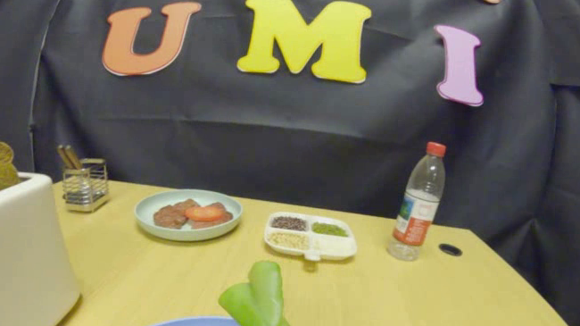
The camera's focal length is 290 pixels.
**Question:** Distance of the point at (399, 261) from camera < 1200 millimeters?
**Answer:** Yes

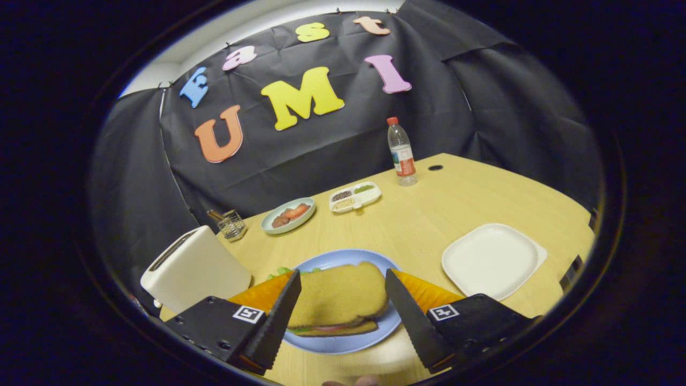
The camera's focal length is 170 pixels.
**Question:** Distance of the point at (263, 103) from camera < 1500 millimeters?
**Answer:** Yes

